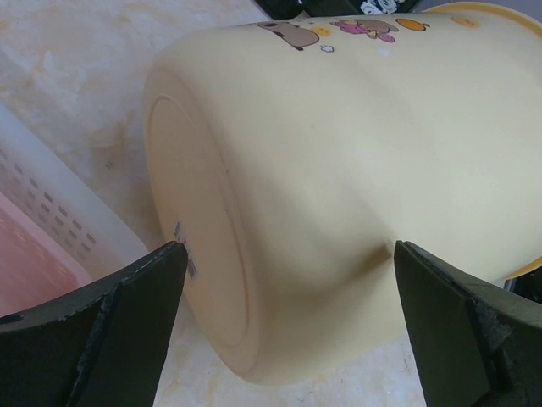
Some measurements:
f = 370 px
Find the depth of the spot at (204, 179). Answer in cm. Digits only. -> 16.6
So how far away from us is the spot at (250, 58) in this picture (cm)? Digits only. -> 15.4
Looking at this photo, what's the depth of the spot at (223, 341) (cm)? Digits only. -> 19.6
distance from camera to the spot at (103, 269) (cm)? Digits only. -> 20.0
Q: distance between the spot at (204, 179) and the spot at (425, 117) (cm)? Digits only. -> 10.3
Under 3.9 cm from the camera, the spot at (80, 341)? -> Nope.
With the spot at (276, 172) as zero, what's the depth of the spot at (425, 117) (cm)? Digits only. -> 2.4
Please give distance of the spot at (103, 269) from the spot at (223, 341). Answer in cm. Digits only. -> 7.5
